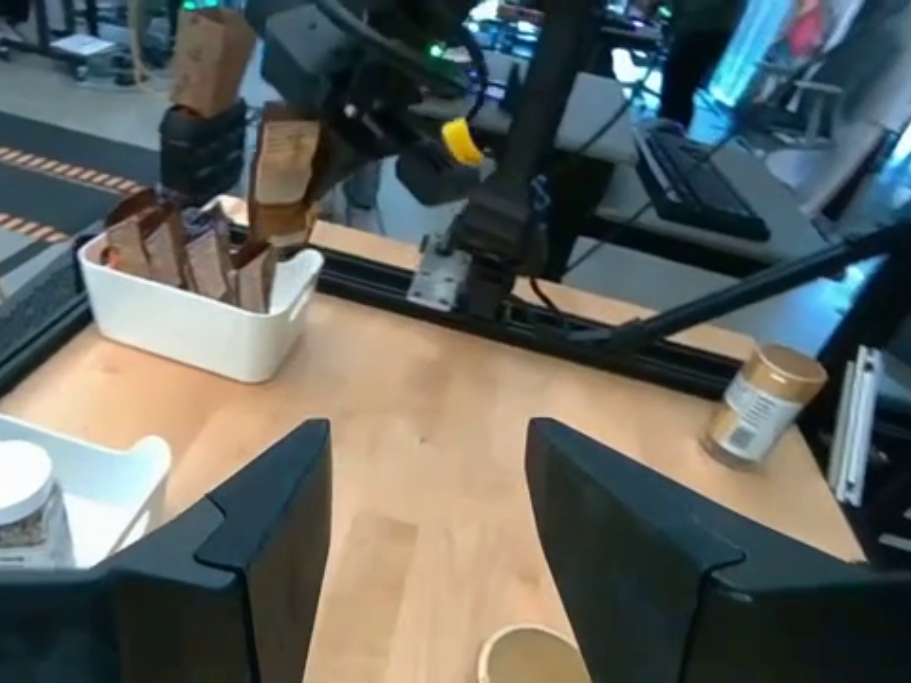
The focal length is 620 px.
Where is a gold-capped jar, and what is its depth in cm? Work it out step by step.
Pixel: (760, 397)
Edges: (718, 456), (800, 353)
Span in pixels = √((800 - 718)² + (456 - 353)²) = 132 px
Actual span ≈ 11.6 cm
Distance = focal length × actual span / span in pixels = 620 × 11.6 / 132 = 54.5 cm
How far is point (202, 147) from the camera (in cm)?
250.6
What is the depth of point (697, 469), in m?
0.569
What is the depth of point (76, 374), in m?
0.529
